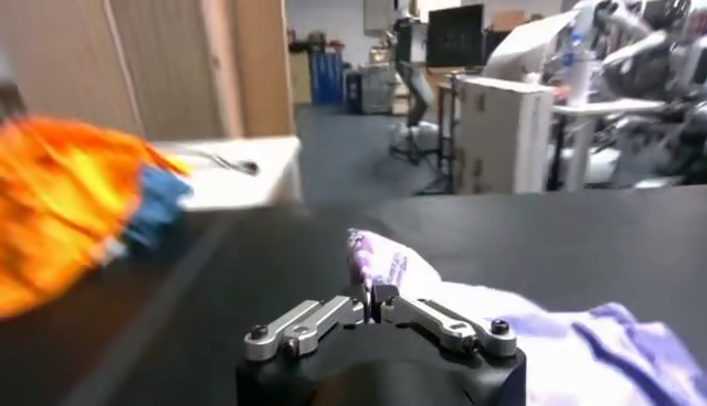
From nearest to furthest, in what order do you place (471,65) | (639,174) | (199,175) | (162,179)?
(162,179) → (199,175) → (471,65) → (639,174)

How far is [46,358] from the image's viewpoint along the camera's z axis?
338 millimetres

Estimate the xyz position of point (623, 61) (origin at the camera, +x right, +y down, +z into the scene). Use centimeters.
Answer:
(172.0, -91.5, 229.4)

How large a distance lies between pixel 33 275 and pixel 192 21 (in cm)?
153.9

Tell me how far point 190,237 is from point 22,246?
19.3 centimetres

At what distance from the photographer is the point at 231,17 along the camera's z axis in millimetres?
1936

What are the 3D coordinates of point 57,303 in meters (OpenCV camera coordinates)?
(-0.343, 0.115, 0.415)

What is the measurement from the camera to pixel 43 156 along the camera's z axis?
51.2 centimetres

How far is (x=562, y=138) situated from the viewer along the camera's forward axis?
229.0cm

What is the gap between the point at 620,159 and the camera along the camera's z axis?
323.0cm

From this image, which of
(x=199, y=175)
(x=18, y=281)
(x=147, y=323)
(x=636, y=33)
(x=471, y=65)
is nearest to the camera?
(x=147, y=323)

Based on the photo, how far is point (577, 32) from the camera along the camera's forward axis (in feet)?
7.722

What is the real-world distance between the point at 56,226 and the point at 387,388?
20.69 inches

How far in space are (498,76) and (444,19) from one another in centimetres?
80.8

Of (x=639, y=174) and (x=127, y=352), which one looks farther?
(x=639, y=174)

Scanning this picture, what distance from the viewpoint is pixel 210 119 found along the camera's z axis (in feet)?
5.926

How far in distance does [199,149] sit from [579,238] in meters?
1.011

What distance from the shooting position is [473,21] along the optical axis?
6.362 feet

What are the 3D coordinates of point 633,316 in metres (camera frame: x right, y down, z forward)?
(0.268, 0.107, 0.345)

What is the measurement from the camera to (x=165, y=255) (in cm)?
50.3

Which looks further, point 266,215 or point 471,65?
point 471,65

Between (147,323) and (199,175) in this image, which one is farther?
(199,175)

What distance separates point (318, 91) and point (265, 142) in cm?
598.0
